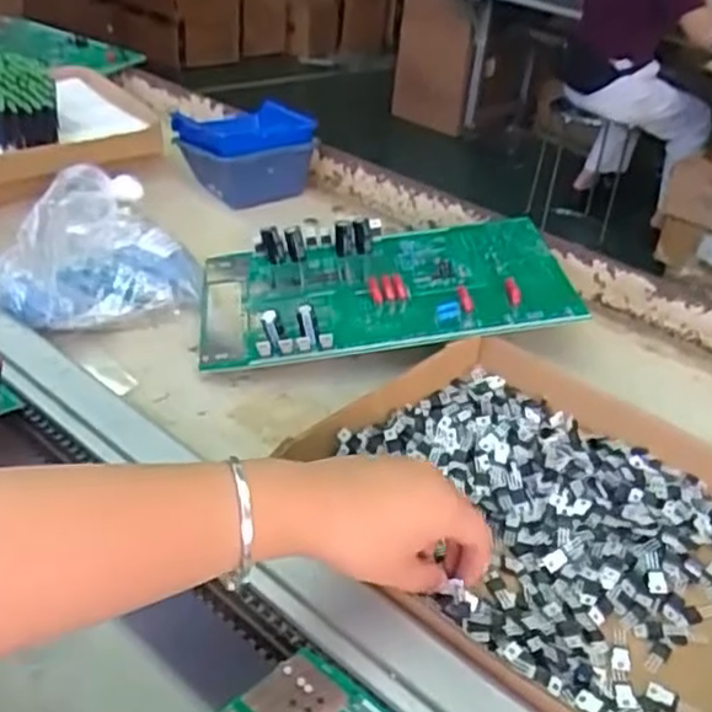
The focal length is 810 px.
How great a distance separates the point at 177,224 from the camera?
949 millimetres

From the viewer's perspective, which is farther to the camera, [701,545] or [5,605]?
[701,545]

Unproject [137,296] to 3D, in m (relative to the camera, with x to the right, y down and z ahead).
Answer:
(-0.185, -0.049, 0.708)

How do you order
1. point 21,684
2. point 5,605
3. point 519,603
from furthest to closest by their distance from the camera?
point 21,684 → point 519,603 → point 5,605

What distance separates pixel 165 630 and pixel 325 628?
21.3 centimetres

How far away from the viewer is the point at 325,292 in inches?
28.43

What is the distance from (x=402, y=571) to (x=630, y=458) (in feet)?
0.719

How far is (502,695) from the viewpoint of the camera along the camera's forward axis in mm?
395

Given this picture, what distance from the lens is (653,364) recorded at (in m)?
0.680

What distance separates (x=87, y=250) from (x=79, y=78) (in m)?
0.484

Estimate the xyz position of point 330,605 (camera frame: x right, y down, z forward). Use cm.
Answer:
(-1.4, 13.7, 43.9)

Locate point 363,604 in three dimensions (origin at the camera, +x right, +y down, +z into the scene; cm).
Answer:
(0.4, 13.6, 43.8)

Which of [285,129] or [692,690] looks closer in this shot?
[692,690]

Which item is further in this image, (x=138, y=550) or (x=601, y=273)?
(x=601, y=273)

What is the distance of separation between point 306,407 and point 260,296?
0.158 meters

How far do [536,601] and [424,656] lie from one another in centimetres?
8.0

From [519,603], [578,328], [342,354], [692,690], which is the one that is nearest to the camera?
[692,690]

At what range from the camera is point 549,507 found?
1.637 ft

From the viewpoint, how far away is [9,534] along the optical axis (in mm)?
313

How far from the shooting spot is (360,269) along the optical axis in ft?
2.485

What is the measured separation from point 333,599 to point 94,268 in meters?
0.411

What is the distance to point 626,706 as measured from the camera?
39.7 centimetres

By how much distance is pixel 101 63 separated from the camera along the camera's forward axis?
1.268 meters
